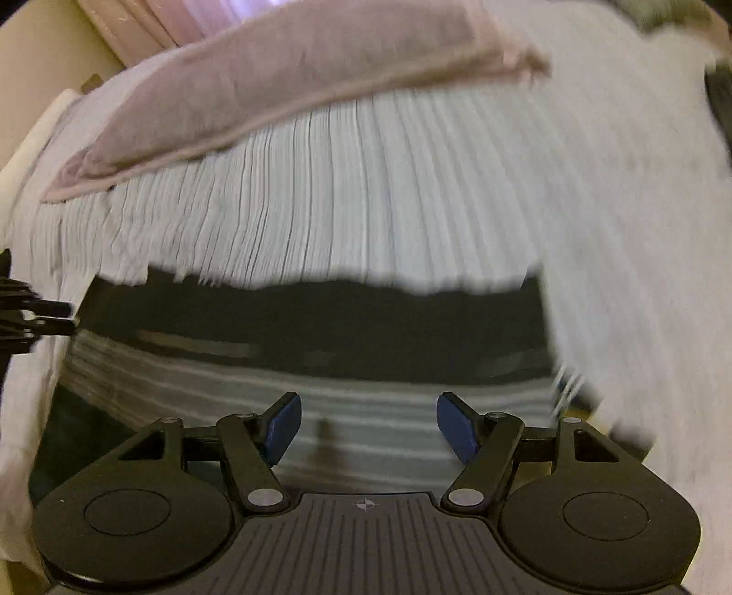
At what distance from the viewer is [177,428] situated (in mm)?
81

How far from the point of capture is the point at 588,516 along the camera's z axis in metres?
0.04

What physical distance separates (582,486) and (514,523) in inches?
0.78

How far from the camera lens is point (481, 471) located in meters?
0.07

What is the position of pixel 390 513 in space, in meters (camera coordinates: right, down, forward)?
(0.005, 0.036, 0.054)

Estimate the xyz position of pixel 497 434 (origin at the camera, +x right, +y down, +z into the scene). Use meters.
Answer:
(0.037, 0.032, 0.084)

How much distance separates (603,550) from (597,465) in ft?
0.09

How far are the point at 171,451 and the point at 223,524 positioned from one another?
0.104 feet

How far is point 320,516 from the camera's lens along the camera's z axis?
5.3cm

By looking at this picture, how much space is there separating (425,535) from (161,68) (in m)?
0.62

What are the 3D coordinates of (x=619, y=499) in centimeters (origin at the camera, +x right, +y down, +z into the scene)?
(5.2, 3.7, 4.5)

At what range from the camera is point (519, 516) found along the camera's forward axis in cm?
4.9

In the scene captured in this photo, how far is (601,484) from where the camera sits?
5.1cm

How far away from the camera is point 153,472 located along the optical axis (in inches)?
2.25

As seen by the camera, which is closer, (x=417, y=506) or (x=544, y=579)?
(x=544, y=579)

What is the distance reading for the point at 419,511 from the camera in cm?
5.4

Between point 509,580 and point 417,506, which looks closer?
point 509,580

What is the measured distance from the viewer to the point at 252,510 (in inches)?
2.09

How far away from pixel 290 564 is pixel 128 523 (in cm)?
3.0
